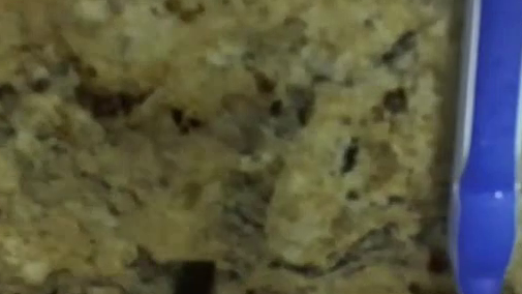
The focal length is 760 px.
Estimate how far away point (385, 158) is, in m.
0.154
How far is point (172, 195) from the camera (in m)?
0.160
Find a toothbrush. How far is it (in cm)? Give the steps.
Position in the image: (497, 8)
Opposite edges: (457, 137), (521, 143)
Apparent span = sqrt((521 - 457)^2 + (143 - 137)^2) = 64 px
Physical span: about 1.2 cm
Depth = focal length * physical span / apparent span = 760 * 1.2 / 64 = 14.2 cm
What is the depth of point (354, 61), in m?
0.145
